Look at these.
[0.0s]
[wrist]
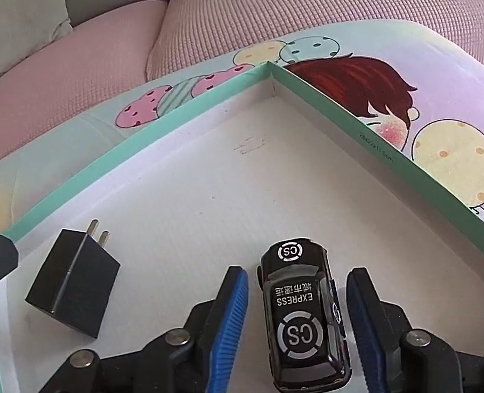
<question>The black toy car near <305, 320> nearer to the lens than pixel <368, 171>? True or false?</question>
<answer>true</answer>
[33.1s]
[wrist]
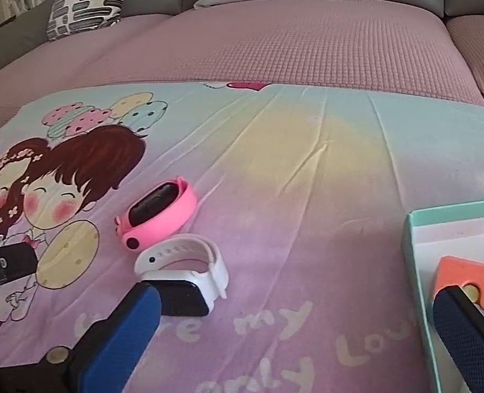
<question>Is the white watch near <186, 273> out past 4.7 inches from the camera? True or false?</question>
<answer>true</answer>
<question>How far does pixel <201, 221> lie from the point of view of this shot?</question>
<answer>9.0 inches</answer>
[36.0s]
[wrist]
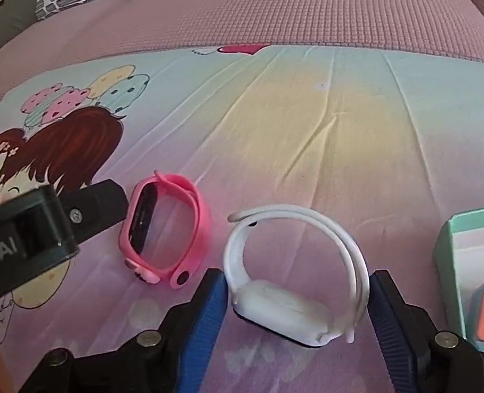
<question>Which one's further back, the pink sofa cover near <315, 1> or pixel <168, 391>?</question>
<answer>the pink sofa cover near <315, 1></answer>
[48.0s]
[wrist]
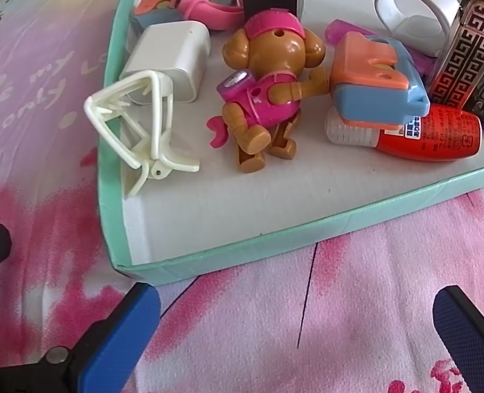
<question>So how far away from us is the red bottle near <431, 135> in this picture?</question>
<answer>5.0 inches</answer>
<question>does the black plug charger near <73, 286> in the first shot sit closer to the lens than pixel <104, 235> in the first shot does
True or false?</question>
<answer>true</answer>
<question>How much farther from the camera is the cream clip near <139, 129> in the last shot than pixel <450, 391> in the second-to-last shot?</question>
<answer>4.2 inches</answer>
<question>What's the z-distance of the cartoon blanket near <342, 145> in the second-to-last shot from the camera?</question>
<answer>7.5 inches</answer>
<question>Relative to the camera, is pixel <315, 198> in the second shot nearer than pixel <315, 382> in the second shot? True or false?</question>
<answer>false</answer>
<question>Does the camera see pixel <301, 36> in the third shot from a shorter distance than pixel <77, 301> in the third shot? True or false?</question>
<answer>false</answer>
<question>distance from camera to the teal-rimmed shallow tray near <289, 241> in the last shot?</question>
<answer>4.7 inches</answer>
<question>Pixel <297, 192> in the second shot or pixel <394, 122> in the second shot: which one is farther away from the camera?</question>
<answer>pixel <394, 122> in the second shot</answer>
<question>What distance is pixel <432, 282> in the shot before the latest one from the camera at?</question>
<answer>5.0 inches</answer>
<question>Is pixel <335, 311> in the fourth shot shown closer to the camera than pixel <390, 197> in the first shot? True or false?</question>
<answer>true</answer>
